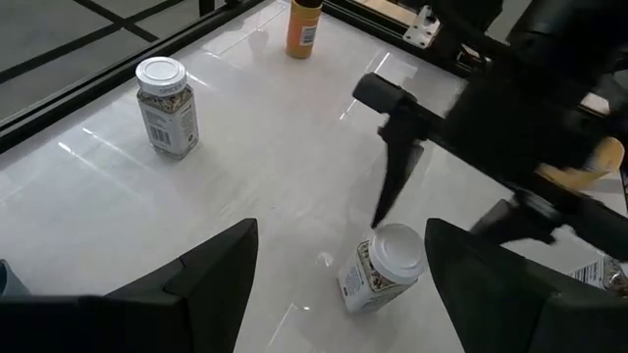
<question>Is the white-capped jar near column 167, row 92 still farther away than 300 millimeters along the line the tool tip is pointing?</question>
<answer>no</answer>
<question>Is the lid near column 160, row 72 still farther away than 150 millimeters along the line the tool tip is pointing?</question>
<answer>yes</answer>
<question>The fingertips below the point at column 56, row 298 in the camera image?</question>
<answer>no</answer>
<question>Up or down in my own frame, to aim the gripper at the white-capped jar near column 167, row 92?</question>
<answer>up</answer>
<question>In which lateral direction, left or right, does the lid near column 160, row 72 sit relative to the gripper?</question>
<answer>left</answer>
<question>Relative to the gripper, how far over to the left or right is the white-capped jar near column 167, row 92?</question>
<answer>left: 15.3 centimeters</answer>
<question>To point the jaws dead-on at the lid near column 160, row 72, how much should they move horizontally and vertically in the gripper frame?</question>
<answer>left: 16.0 centimeters / up: 4.9 centimeters</answer>
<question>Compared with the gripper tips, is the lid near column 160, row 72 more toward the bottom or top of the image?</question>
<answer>top</answer>
